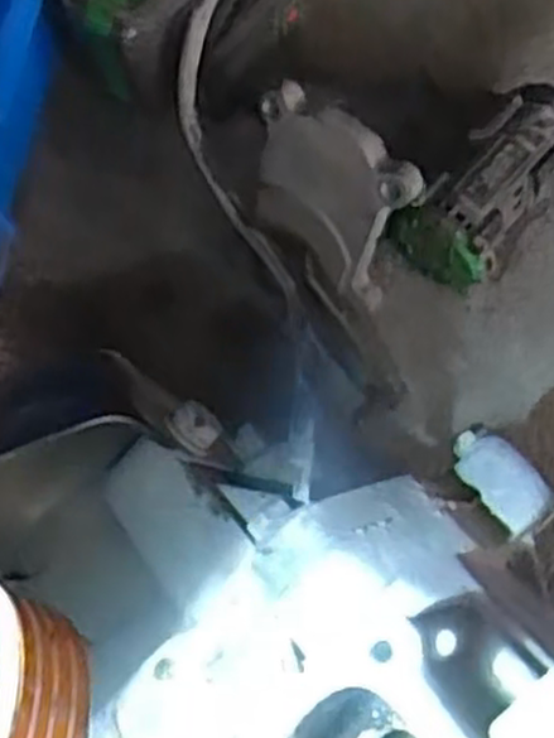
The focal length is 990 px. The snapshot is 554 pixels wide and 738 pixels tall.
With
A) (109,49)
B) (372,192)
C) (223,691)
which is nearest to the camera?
(223,691)

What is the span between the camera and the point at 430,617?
0.900 ft

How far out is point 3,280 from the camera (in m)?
0.517

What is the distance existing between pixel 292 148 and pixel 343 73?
0.097 meters

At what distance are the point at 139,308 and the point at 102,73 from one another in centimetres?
11.7

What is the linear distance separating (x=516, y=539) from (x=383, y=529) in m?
0.071

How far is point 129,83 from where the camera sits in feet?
1.647

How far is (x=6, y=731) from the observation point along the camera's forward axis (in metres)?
0.124

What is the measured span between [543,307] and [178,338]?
188mm

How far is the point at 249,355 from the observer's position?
1.669ft

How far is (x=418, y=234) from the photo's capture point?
473 mm

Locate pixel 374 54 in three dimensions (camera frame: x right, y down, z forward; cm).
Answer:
(5.3, -16.9, 53.3)

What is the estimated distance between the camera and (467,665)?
0.873ft

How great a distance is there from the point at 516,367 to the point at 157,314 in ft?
0.610

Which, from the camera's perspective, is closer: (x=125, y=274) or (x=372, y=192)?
(x=372, y=192)

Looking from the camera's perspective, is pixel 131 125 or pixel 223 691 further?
pixel 131 125

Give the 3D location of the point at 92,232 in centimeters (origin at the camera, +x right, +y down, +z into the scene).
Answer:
(-9.4, -7.0, 52.3)

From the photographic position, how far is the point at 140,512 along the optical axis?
0.332 meters

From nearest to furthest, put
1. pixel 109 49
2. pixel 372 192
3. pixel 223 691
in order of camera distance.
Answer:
pixel 223 691 < pixel 372 192 < pixel 109 49

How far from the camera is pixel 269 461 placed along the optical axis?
356mm

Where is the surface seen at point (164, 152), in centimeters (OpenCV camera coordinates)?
(-5.6, -11.0, 51.4)

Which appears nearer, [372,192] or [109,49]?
[372,192]

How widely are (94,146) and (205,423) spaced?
230mm
